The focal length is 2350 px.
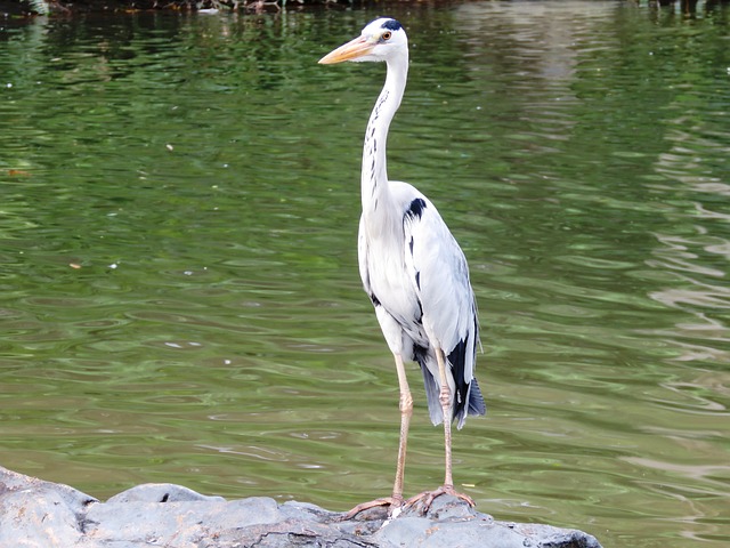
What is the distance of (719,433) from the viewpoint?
11805 millimetres

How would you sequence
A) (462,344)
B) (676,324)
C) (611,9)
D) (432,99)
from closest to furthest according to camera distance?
(462,344)
(676,324)
(432,99)
(611,9)

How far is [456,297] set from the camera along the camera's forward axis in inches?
379

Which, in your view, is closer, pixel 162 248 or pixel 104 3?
pixel 162 248

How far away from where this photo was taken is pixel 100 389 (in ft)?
42.1

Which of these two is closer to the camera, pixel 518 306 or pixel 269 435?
pixel 269 435

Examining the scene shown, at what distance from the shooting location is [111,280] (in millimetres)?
16422

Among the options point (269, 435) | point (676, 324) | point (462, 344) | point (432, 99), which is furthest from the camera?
point (432, 99)

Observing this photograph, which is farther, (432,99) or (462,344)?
(432,99)

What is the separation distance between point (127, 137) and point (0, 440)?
48.4ft

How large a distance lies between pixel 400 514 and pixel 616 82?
24.7 m

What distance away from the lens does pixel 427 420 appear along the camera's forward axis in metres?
12.6

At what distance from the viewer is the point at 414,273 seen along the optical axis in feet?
31.0

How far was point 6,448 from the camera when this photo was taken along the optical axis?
37.3 feet

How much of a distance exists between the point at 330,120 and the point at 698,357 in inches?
576

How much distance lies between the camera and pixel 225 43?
149 feet

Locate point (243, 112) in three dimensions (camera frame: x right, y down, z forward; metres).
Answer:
(-1.53, -2.04, 29.62)

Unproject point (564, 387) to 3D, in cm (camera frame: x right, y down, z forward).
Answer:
(109, 62, 1286)

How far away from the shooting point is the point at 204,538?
7934 mm

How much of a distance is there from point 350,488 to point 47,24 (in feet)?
141

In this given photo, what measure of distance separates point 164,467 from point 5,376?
7.52 feet

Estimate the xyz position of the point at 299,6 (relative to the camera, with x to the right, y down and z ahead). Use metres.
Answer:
(-1.76, -7.18, 63.06)

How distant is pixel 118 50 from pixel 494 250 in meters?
25.8
